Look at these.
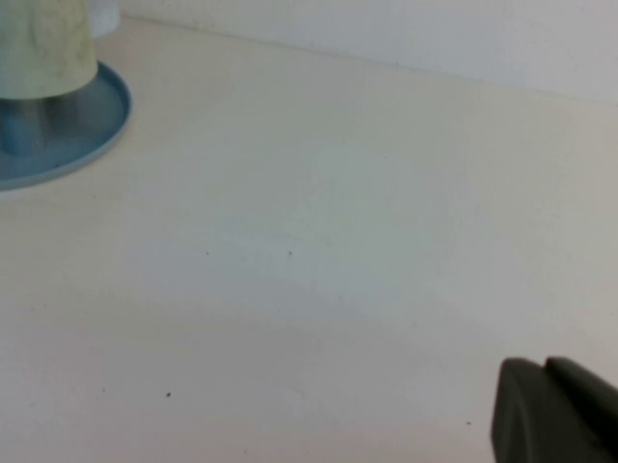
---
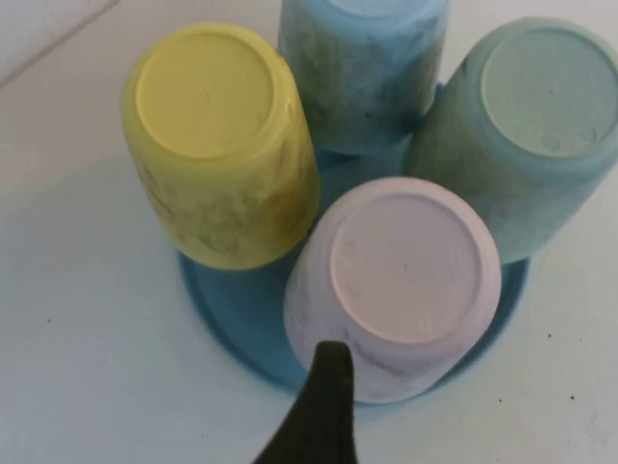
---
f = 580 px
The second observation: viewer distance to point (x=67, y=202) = 35.5 centimetres
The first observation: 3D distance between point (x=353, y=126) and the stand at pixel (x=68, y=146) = 20.7 centimetres
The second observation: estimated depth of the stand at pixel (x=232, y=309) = 33.2 centimetres
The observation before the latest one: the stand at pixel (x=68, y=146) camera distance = 38.0 centimetres
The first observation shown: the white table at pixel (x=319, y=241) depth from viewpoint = 35.4 centimetres
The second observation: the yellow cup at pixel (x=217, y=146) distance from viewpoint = 18.1 centimetres
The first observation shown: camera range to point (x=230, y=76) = 48.3 centimetres
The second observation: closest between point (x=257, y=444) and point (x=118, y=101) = Point (x=257, y=444)
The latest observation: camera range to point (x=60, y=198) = 35.6 centimetres
